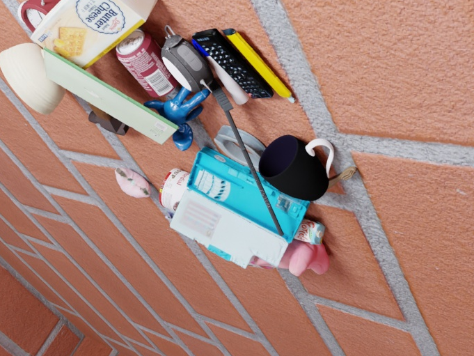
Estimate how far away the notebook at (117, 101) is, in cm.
110.6
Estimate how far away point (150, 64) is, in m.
0.999
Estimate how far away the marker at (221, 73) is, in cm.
98.4
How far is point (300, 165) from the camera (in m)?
0.985
